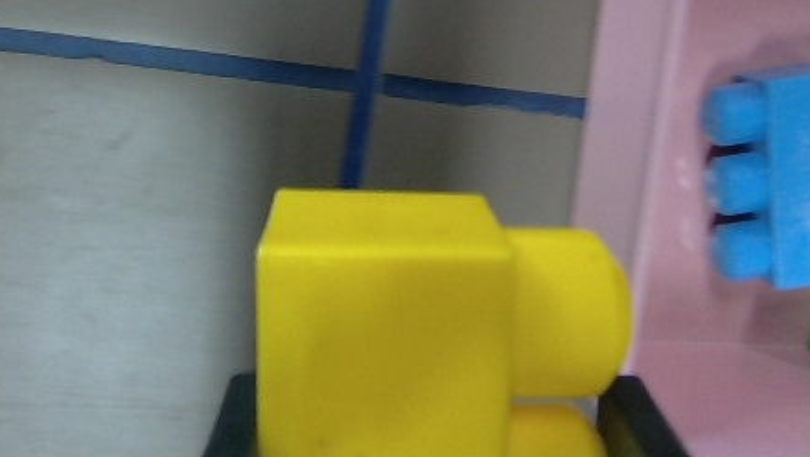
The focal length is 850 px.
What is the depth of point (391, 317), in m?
0.127
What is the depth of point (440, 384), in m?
0.129
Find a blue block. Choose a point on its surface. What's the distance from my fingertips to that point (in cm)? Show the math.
Where the fingertips would meet: at (444, 411), depth ≈ 16.0 cm
Blue block: at (785, 118), depth ≈ 38.1 cm
Forward = object depth − fingertip depth = 38.1 − 16.0 = 22.1 cm
Right of the fingertips ≈ 16.9 cm
Down from the fingertips ≈ -5.1 cm
Total distance = √(forward² + right² + down²) = √(22.1² + 16.9² + (-5.1)²) = 28.3 cm
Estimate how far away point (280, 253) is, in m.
0.125
